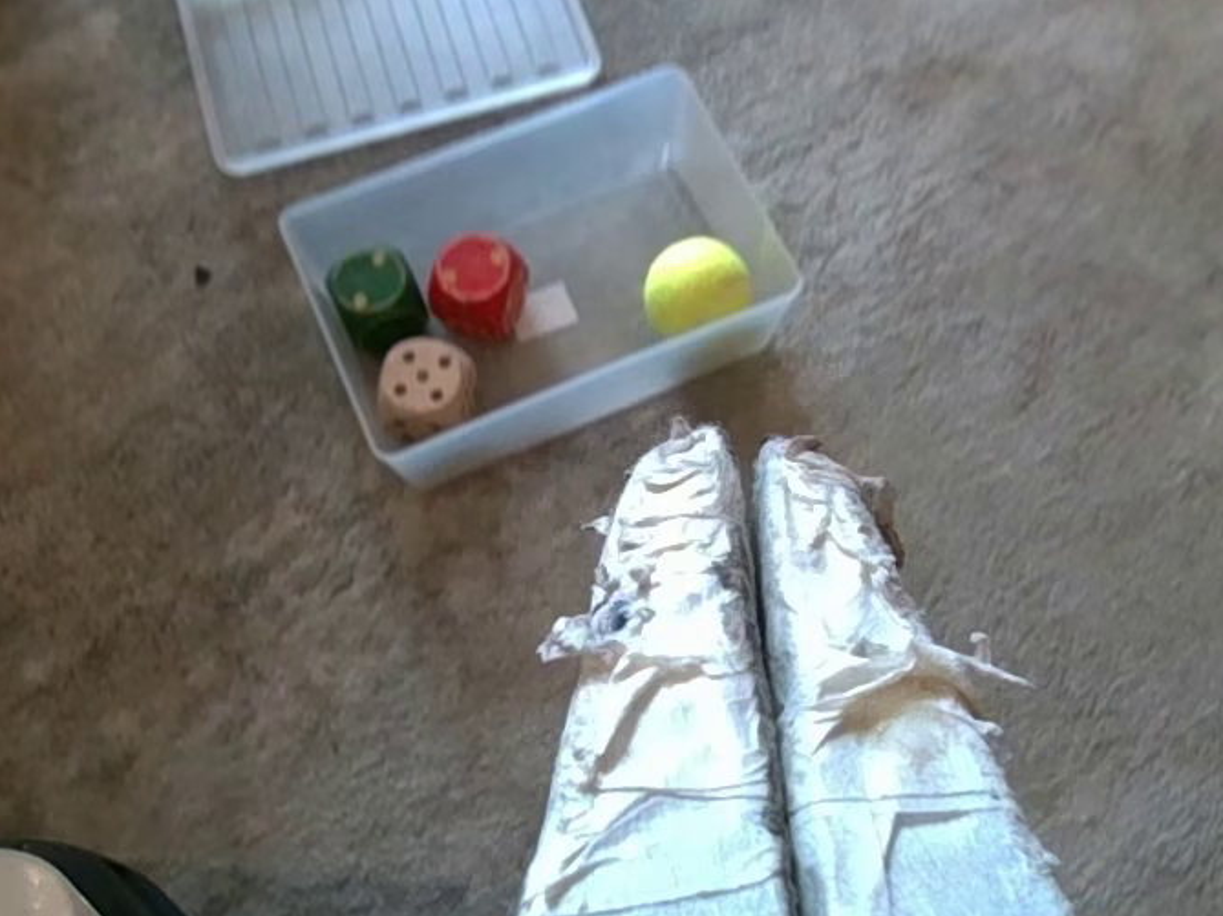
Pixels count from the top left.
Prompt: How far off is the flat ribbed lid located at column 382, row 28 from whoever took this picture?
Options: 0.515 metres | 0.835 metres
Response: 0.835 metres

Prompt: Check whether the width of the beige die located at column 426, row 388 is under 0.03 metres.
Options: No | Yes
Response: No

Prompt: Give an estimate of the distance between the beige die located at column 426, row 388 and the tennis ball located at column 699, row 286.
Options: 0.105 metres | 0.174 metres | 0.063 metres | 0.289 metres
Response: 0.174 metres

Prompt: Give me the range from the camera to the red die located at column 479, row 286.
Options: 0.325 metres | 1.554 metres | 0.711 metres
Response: 0.711 metres

